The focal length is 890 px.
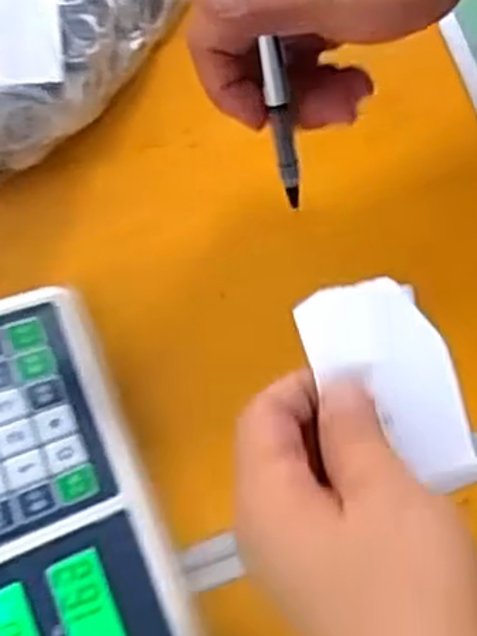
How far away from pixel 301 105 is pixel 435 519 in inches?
6.38

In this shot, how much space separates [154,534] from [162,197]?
0.508ft

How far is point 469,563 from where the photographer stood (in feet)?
0.815

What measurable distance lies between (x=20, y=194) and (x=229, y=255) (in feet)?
0.351

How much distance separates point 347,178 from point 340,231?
1.02 inches

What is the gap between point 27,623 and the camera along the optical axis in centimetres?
35.0

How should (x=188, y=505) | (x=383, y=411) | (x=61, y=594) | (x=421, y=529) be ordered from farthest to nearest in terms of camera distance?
(x=188, y=505), (x=61, y=594), (x=383, y=411), (x=421, y=529)

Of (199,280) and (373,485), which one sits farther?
(199,280)

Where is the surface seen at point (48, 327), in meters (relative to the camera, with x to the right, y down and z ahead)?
(-0.081, 0.004, 0.383)

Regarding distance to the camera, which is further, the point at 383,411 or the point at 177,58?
the point at 177,58

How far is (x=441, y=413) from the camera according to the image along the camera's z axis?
0.311 metres

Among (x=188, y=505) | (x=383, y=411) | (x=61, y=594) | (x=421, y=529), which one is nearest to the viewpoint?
(x=421, y=529)

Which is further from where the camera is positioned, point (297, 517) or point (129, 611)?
point (129, 611)

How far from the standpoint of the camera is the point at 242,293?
1.384ft

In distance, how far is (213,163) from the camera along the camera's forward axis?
430 mm

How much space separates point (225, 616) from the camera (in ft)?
1.325

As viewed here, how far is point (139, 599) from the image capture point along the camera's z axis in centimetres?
37.7

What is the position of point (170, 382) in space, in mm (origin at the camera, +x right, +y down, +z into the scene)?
(-32, 30, 419)

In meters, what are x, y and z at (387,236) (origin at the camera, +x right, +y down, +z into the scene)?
(0.071, -0.039, 0.421)

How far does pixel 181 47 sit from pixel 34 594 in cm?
25.9

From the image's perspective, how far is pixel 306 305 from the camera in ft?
1.020

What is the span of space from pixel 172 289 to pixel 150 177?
0.186 ft

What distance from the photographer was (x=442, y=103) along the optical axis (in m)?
0.426
